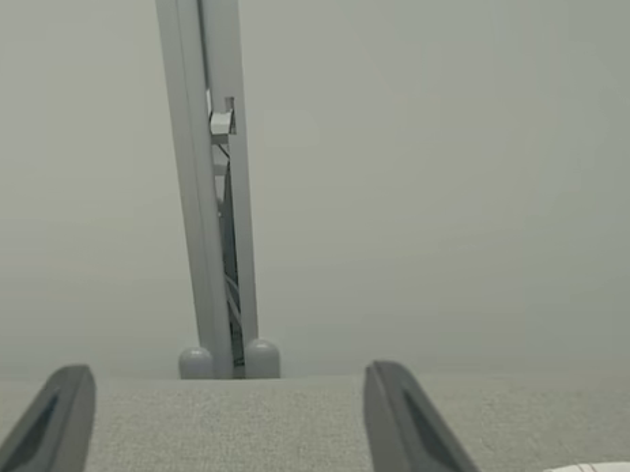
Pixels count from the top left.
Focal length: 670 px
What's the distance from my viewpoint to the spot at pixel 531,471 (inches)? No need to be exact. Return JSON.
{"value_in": 13}
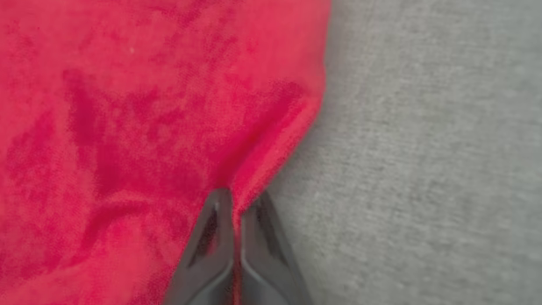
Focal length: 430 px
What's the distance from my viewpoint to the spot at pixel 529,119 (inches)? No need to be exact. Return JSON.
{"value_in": 4}
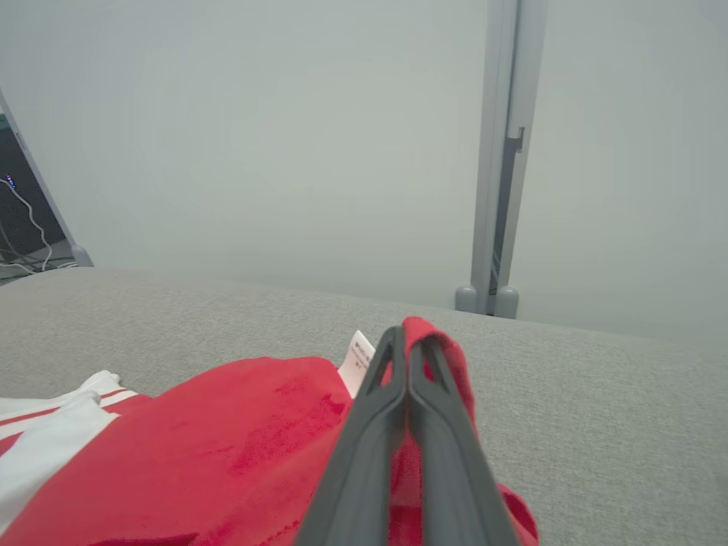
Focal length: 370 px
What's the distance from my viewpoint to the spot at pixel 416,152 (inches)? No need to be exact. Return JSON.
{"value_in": 23}
